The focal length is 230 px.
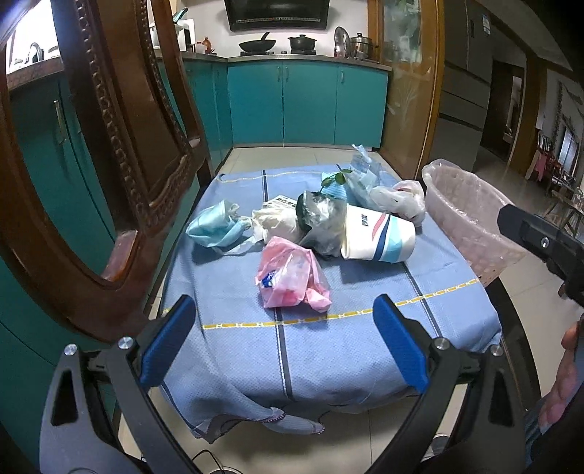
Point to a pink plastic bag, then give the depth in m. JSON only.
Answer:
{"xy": [290, 279], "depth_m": 0.193}

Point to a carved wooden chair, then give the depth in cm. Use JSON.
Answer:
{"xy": [120, 153], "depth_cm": 15.6}

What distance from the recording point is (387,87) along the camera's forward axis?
4.588ft

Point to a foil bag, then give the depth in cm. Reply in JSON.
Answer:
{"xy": [321, 218], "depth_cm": 23.7}

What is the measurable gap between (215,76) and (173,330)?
1556 mm

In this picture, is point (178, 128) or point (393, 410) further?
point (393, 410)

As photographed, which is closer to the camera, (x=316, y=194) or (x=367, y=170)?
(x=316, y=194)

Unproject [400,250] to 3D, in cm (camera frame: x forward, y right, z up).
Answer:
(22.9, 13.4, -1.7)

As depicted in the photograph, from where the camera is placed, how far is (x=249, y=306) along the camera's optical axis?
0.753ft

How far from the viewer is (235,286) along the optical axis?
25.0 cm

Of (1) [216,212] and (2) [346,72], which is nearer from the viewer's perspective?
(1) [216,212]

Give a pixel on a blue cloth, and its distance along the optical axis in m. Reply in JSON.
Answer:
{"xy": [329, 350], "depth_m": 0.188}

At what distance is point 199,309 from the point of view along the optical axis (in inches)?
8.85

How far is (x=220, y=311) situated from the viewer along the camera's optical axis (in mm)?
223

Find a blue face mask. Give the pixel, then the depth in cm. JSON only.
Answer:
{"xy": [215, 226], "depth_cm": 27.0}

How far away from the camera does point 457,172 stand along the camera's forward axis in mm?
399

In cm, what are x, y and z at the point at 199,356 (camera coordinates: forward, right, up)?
(16.3, -7.1, -10.4)

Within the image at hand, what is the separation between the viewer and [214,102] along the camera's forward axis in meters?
1.20

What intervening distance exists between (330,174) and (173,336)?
431 millimetres

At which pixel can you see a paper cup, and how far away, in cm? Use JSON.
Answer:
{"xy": [380, 237], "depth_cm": 23.5}

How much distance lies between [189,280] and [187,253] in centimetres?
5.3

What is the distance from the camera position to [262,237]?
286mm

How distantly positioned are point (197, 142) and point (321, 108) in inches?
60.34
